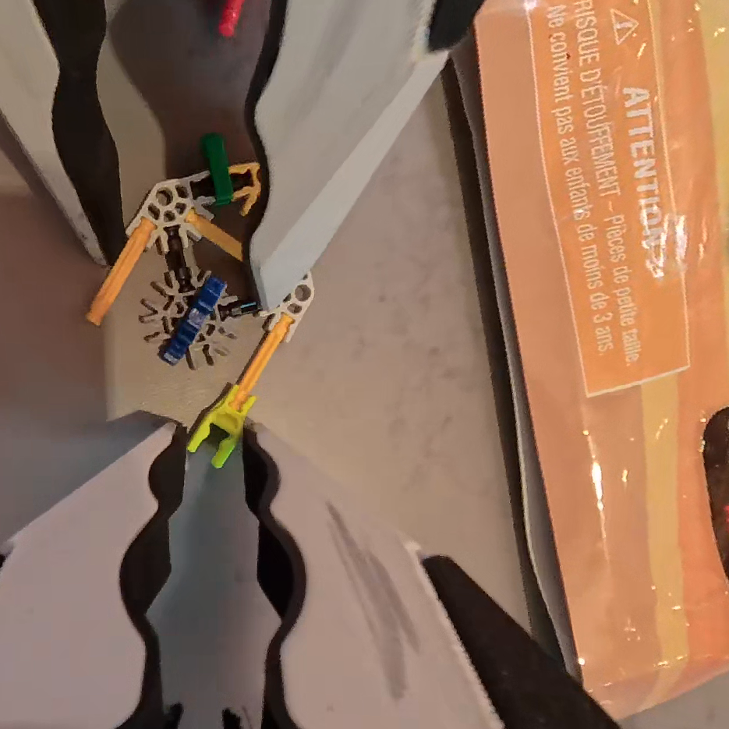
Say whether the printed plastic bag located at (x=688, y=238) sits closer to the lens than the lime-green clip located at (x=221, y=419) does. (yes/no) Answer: no
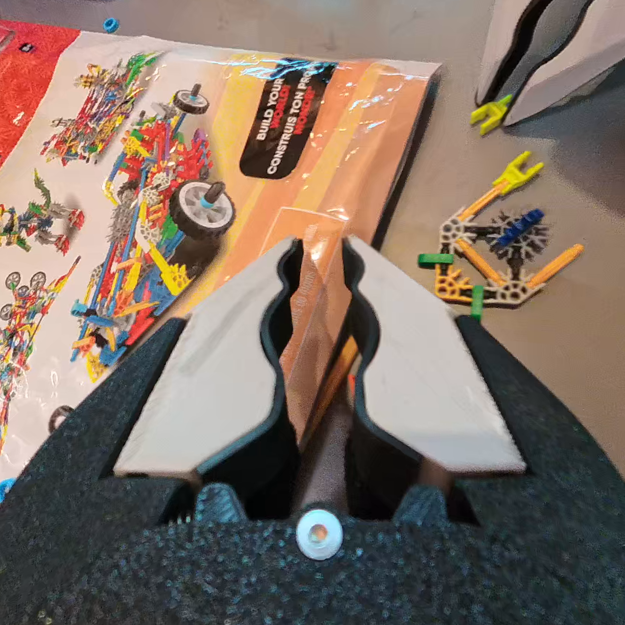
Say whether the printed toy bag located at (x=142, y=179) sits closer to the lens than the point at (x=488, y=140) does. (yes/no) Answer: no
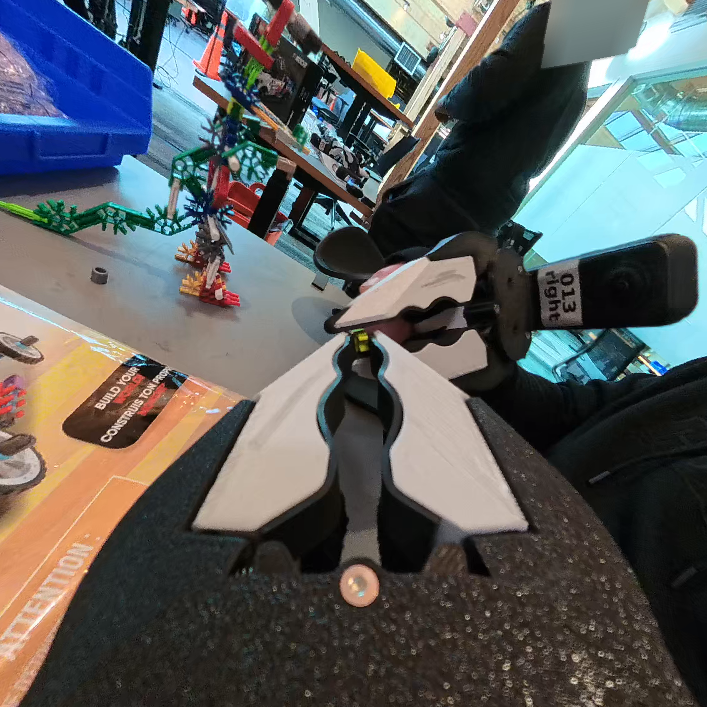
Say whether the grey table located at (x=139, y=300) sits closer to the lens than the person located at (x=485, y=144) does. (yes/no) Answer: yes
